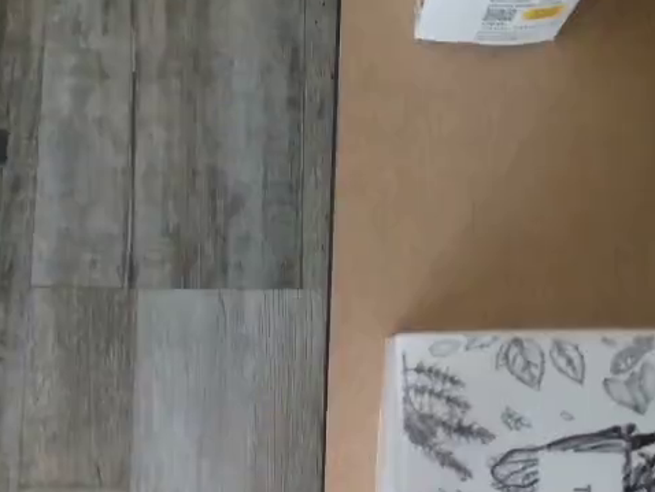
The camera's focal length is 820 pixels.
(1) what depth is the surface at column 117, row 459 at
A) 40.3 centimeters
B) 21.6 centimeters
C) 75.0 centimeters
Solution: A
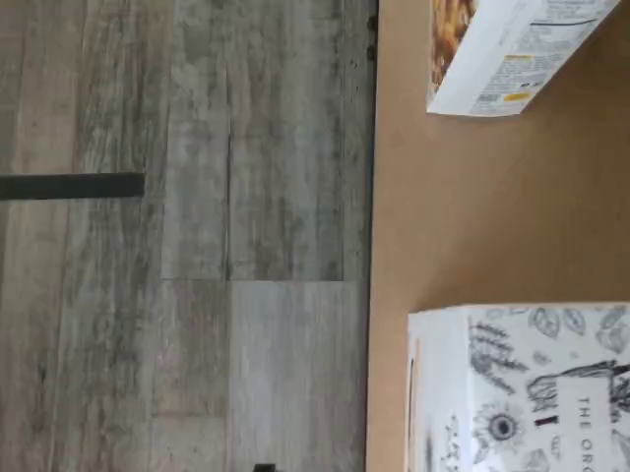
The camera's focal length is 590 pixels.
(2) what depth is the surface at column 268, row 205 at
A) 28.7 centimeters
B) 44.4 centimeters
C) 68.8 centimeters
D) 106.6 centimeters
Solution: B
